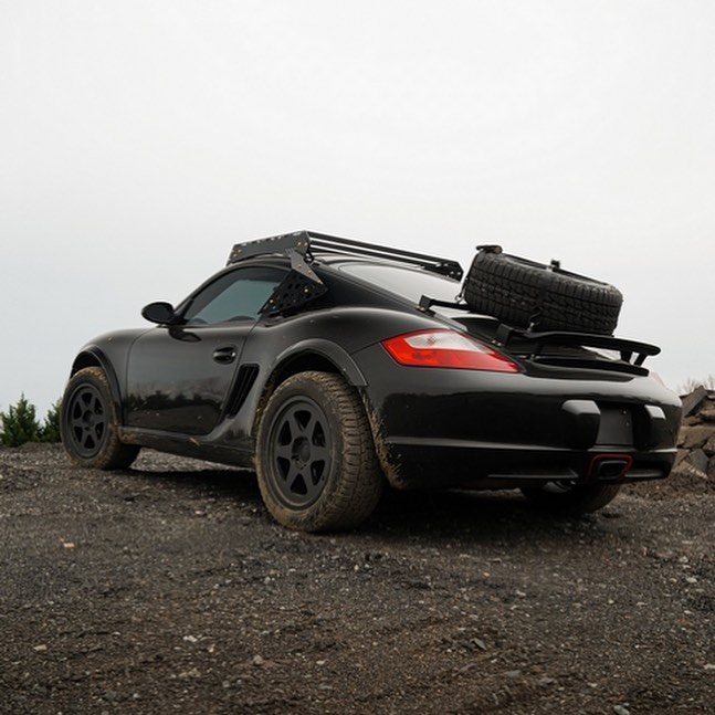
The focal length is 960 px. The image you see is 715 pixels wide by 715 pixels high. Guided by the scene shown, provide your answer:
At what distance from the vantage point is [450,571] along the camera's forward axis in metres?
4.15

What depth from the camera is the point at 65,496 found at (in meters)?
5.80

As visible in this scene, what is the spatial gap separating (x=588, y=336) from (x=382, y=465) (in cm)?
118

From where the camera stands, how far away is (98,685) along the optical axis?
287cm

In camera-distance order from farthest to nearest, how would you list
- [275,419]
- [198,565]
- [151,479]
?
1. [151,479]
2. [275,419]
3. [198,565]

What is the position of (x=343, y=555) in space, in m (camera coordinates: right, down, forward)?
(-0.06, 0.89, 4.33)

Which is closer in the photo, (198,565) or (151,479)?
(198,565)

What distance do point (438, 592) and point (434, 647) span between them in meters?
0.62

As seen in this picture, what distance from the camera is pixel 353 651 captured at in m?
3.16

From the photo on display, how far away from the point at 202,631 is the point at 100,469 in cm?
394

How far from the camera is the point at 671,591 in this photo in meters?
4.16

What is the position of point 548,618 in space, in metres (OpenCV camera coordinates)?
(0.71, 0.97, 3.59)

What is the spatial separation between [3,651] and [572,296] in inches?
117

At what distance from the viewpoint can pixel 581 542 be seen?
17.0ft

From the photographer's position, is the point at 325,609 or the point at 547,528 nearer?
the point at 325,609

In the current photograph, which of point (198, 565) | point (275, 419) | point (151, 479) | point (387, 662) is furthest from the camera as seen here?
point (151, 479)

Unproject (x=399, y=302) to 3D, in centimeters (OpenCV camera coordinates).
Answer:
(22, -28, 495)

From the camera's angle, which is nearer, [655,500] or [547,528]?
[547,528]

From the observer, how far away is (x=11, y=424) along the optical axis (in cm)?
1247

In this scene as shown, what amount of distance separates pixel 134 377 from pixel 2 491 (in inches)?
43.9

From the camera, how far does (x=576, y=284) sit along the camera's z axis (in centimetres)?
471

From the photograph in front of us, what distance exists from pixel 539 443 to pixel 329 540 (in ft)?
3.58

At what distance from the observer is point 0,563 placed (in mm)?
4188
